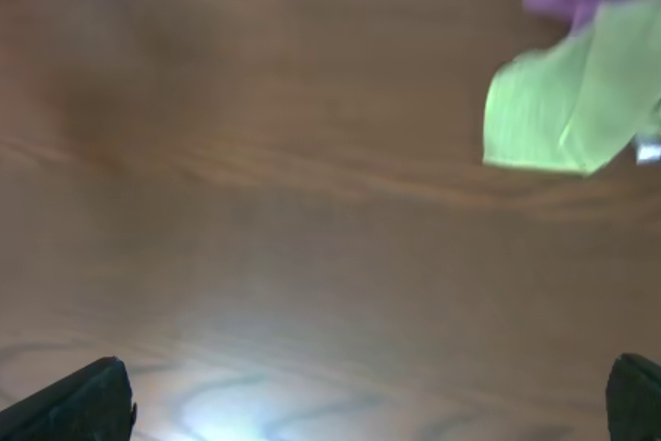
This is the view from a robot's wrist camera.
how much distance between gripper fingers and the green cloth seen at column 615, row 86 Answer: Roughly 0.411 m.
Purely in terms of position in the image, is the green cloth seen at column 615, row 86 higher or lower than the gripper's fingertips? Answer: Higher.
